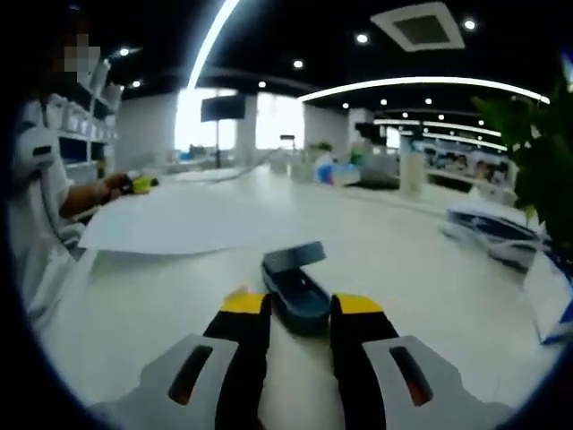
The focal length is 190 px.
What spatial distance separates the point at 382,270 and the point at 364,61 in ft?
13.154

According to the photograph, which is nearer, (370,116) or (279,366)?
(279,366)

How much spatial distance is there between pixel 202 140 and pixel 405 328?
4491mm

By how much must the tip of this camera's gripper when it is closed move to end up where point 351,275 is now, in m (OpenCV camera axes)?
(0.037, 0.006, 0.033)

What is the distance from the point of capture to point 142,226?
23.5 cm

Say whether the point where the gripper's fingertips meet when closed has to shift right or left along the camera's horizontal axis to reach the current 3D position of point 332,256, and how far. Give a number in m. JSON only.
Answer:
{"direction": "right", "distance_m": 0.025}

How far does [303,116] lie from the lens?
4941 mm

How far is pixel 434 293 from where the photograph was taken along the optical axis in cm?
12.4

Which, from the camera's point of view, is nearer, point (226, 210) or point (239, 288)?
point (239, 288)

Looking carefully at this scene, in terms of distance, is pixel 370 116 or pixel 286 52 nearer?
pixel 286 52

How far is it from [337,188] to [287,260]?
46.1cm

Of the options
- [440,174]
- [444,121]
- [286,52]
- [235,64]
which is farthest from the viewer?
[444,121]

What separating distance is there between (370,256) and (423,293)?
0.075m

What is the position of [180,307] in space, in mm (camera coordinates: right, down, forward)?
(-88, 74, 107)

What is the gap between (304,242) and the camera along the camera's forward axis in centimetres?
22.3

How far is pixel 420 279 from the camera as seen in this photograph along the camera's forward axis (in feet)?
0.481

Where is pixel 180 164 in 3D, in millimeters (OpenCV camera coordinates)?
(-1575, -588, 2134)

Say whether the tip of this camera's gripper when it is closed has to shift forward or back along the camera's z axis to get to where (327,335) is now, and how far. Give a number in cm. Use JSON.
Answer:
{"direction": "back", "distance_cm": 2.9}

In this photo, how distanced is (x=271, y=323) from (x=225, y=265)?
0.084m

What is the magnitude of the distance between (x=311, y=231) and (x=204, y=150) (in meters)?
3.426

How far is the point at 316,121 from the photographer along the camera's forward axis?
5174mm

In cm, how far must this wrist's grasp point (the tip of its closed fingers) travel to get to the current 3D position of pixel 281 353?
5.5

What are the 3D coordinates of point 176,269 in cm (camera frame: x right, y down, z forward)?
(-11.9, 5.9, 15.1)

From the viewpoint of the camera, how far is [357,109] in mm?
5228

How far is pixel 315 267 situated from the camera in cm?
17.5

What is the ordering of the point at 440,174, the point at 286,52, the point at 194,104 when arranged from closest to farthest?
the point at 440,174 → the point at 286,52 → the point at 194,104

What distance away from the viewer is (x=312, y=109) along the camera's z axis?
16.512 ft
